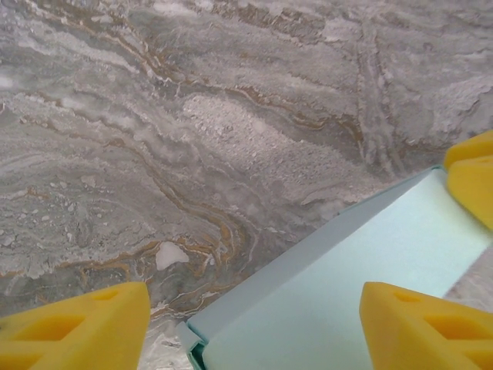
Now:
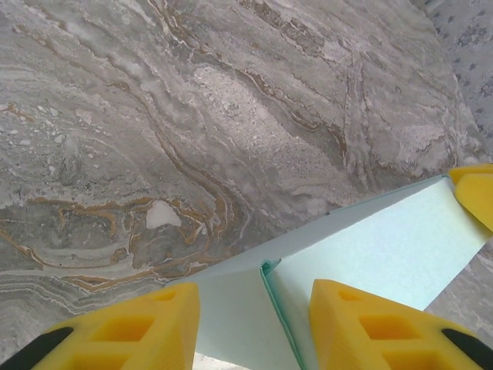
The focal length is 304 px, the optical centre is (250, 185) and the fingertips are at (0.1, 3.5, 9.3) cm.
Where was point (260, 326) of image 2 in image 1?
out of view
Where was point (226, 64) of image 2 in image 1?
[215, 87]
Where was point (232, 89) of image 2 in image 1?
[224, 111]
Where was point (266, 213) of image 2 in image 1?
[274, 230]
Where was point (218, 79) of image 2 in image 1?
[208, 105]
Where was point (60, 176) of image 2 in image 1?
[77, 240]
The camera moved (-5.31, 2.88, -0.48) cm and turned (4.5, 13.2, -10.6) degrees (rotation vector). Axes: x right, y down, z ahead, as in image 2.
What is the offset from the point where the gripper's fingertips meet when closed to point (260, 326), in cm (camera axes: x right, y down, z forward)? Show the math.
In image 1: out of view, so can't triangulate
Depth by eye ≈ 10.3 cm
Right of the camera = (x - centre x) * depth / focal length = (260 - 250) * 10.3 / 304 = 0.3 cm
Down from the camera = (y - centre y) * depth / focal length = (326 - 185) * 10.3 / 304 = 4.8 cm
Offset = (right, down, depth) - fingertips = (0.3, 4.8, 10.3) - (0.1, 3.5, 9.3) = (0.2, 1.3, 1.0) cm
Between the fingers? maybe
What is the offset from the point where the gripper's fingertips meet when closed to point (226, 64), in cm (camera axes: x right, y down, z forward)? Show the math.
In image 1: (215, 87)
Lens distortion: small
With the camera's turn undone = (215, 87) rotated by (-4.5, -13.2, 10.6) degrees = (160, 97)
Disparity in x = 160 - 226 = -66 px
Pixels from centre = 160 - 250 = -90 px
Depth = (focal length * move right - pixels from centre * move ahead) / disparity = (304 * (-5.31) - (-90) * (-0.48)) / (-66) = (-1614.24 - 43.2) / (-66) = -1657.44 / (-66) = 25.1 cm
Right of the camera = (x - centre x) * depth / focal length = (226 - 250) * 25.1 / 304 = -2.0 cm
Down from the camera = (y - centre y) * depth / focal length = (64 - 185) * 25.1 / 304 = -10.0 cm
Offset = (right, down, depth) - fingertips = (-2.0, -10.0, 25.1) - (0.1, 3.5, 9.3) = (-2.1, -13.5, 15.8) cm
Between the fingers? no
